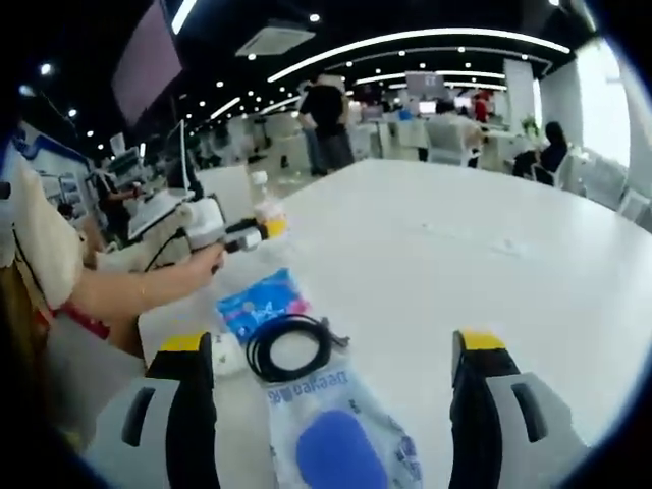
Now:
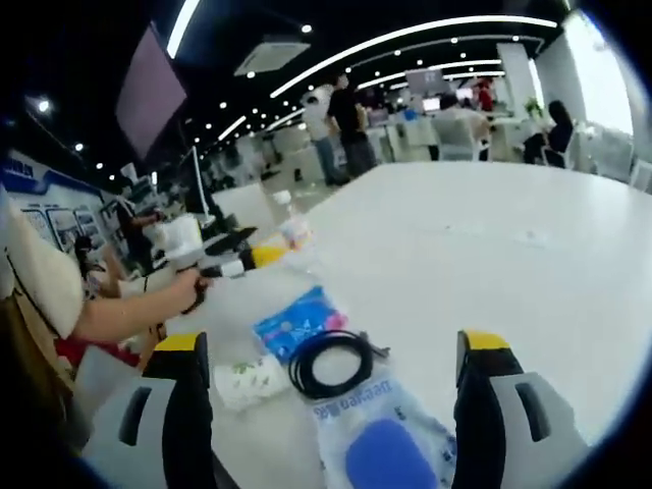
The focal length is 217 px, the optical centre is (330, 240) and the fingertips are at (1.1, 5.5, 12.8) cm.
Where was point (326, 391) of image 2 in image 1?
[282, 375]
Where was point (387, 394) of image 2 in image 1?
[342, 385]
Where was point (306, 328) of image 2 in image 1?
[267, 310]
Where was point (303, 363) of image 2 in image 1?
[261, 345]
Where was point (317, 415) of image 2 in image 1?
[270, 398]
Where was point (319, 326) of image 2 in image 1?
[281, 309]
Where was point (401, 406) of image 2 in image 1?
[356, 399]
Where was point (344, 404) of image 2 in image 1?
[297, 390]
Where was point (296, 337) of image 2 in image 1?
[258, 318]
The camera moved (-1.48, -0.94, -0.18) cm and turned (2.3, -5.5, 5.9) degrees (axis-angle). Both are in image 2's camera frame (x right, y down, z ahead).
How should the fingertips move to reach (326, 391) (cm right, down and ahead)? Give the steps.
Same point in image 1: (282, 375)
Lens distortion: too large to triangulate
Depth by eye ~ 20.8 cm
Right of the camera ~ -0.5 cm
Down from the camera ~ 17.8 cm
Offset = (right, down, depth) - fingertips = (-0.5, 17.8, 20.8) - (1.1, 5.5, 12.8) = (-1.6, 12.3, 8.0) cm
Would the fingertips close on that exact spot? no
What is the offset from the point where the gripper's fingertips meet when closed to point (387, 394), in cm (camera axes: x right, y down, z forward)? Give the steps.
Same point in image 1: (342, 385)
Lens distortion: too large to triangulate
Depth by eye ~ 18.4 cm
Right of the camera ~ 6.2 cm
Down from the camera ~ 16.7 cm
Offset = (right, down, depth) - fingertips = (6.2, 16.7, 18.4) - (1.1, 5.5, 12.8) = (5.1, 11.2, 5.6) cm
Would the fingertips close on that exact spot? no
